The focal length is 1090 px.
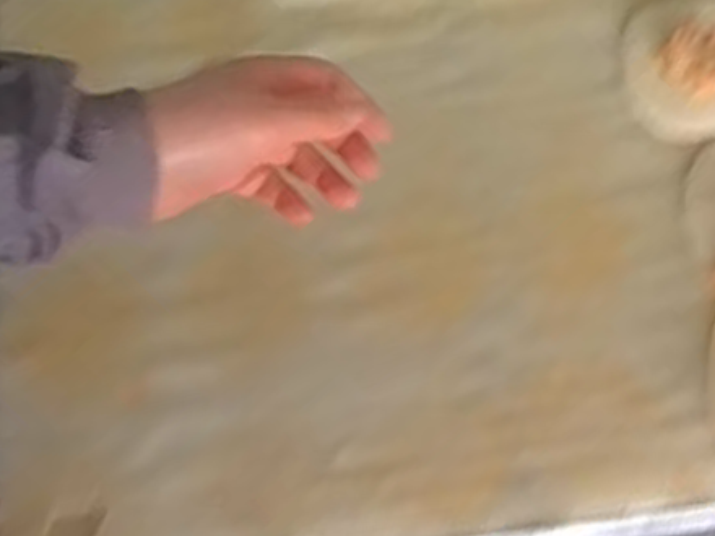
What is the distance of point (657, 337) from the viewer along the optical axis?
0.628 meters

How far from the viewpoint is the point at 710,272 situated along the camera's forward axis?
0.632 meters

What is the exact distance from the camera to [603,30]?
0.684 meters

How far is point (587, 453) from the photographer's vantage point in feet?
2.019

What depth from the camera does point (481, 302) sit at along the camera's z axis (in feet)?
2.134

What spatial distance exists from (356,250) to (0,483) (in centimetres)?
23.4

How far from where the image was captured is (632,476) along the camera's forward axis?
23.96 inches

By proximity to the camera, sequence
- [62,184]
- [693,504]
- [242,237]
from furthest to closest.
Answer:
[242,237], [693,504], [62,184]

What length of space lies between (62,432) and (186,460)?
0.230 feet

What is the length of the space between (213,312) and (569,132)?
0.245 meters

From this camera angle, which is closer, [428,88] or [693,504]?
[693,504]

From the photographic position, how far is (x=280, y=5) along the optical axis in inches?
27.27

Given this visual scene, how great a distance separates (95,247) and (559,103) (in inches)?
11.68

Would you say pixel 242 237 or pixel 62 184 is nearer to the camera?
pixel 62 184

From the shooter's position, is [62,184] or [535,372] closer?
[62,184]

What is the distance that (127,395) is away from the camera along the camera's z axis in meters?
0.645

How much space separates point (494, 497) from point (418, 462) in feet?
0.156

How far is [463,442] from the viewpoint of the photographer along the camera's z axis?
24.59 inches

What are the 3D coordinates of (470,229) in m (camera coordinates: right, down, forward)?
(0.070, -0.024, 0.667)

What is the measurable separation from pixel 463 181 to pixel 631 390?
0.164 metres

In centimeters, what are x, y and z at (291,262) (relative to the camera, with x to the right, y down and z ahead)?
(-3.8, -0.4, 66.1)

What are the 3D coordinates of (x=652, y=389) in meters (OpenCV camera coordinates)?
(0.170, 0.070, 0.620)

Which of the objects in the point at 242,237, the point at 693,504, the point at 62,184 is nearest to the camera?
the point at 62,184
